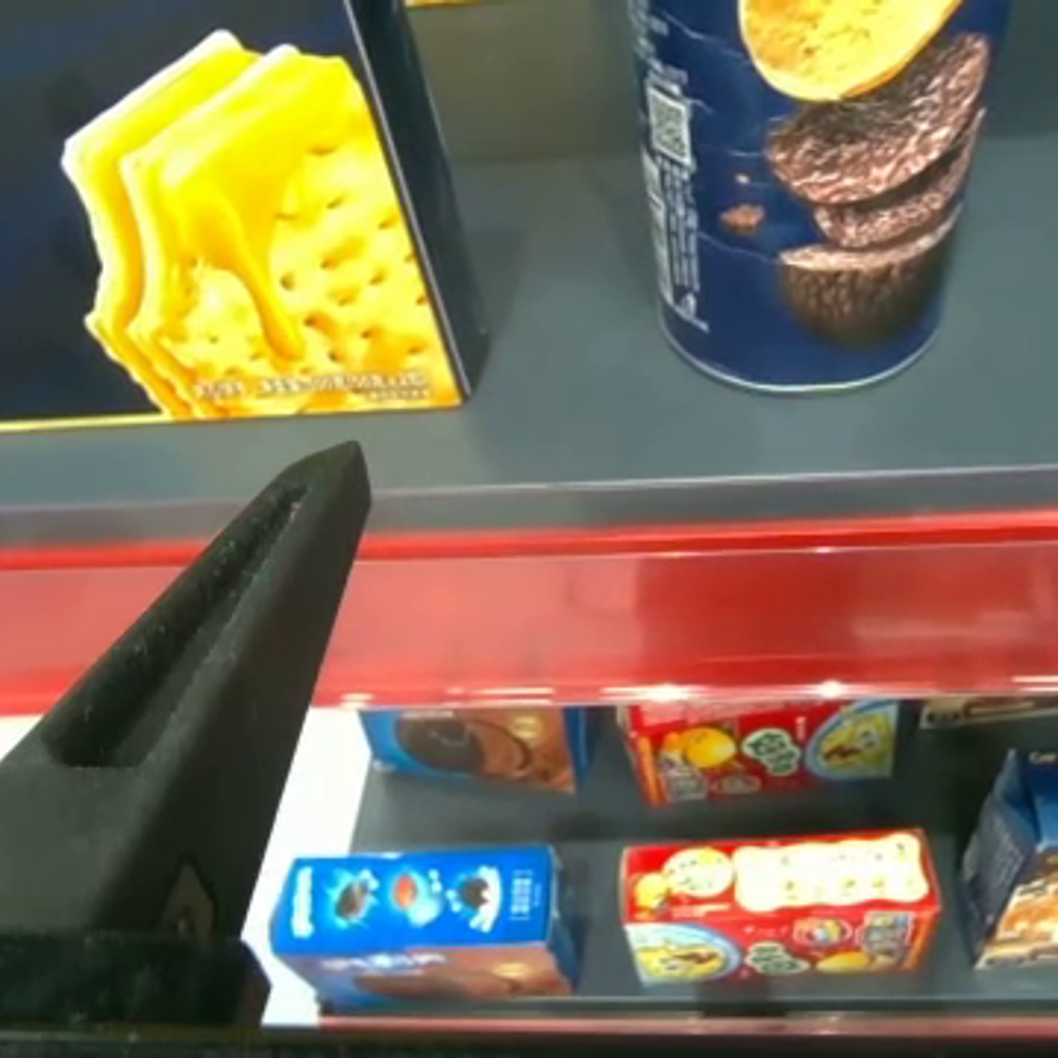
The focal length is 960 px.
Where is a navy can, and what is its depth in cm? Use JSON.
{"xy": [812, 98], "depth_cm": 16.0}
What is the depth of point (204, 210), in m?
0.174
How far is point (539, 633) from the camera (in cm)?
20.3
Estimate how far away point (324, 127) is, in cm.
16.7
